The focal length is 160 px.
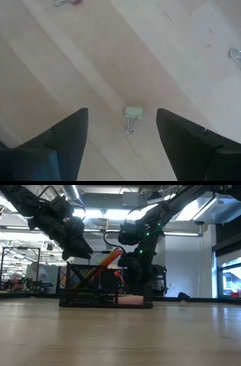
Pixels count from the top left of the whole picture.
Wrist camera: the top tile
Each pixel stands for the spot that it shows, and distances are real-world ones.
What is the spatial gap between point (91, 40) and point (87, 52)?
1.1 cm

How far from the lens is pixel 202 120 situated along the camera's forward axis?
15.4cm

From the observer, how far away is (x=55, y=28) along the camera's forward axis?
5.51 inches

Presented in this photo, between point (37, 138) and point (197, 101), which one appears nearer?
point (37, 138)

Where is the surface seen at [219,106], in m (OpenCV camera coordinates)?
(0.090, 0.014, 0.154)

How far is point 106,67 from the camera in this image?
0.476ft

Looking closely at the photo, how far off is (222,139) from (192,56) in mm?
100

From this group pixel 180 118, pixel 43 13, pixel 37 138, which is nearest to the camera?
pixel 37 138

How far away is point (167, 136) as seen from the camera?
92 millimetres

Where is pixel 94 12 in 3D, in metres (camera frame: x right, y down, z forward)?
(-0.023, -0.069, 0.141)

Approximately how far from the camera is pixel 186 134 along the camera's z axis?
0.246 feet

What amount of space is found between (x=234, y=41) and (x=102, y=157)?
6.25 inches

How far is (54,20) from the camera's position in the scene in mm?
140

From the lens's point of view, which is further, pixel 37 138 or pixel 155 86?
pixel 155 86

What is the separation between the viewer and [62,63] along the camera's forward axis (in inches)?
5.61

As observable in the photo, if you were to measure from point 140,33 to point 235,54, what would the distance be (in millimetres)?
87

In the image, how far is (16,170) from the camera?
0.035 m

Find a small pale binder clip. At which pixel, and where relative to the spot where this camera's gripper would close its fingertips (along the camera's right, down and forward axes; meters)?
(133, 111), offset (0.009, 0.001, 0.038)
